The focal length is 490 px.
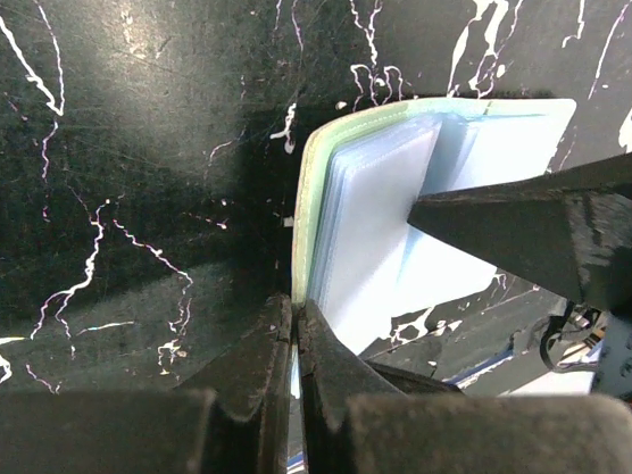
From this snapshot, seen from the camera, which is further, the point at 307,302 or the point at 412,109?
the point at 412,109

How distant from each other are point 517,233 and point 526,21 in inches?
3.09

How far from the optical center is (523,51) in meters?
0.187

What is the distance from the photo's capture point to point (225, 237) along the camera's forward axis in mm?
158

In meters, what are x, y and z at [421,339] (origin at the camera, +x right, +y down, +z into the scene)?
(0.058, 0.057, 0.274)

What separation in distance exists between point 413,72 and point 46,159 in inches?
4.47

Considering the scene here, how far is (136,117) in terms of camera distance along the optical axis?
122 mm

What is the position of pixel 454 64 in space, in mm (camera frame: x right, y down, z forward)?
(48, -60, 171)

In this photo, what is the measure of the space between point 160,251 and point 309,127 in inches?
2.34

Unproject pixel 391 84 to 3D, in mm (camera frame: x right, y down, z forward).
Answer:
(24, -49, 161)

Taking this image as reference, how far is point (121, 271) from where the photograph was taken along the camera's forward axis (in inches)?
5.67

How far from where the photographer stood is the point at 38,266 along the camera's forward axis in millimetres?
129

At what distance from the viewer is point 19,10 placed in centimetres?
9.7

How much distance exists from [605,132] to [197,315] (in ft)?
0.733

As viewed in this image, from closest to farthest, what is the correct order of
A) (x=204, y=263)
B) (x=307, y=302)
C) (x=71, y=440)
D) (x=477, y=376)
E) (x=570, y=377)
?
(x=71, y=440) → (x=307, y=302) → (x=204, y=263) → (x=477, y=376) → (x=570, y=377)

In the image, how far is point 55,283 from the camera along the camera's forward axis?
0.441 feet

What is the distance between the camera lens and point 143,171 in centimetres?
13.1

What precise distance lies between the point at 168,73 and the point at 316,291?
0.073m

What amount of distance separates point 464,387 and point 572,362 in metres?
0.122

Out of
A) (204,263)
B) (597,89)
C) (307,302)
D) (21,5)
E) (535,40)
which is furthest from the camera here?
(597,89)

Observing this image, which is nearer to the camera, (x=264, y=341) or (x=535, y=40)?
(x=264, y=341)

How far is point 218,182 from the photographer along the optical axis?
0.478 feet

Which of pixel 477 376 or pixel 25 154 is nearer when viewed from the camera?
pixel 25 154
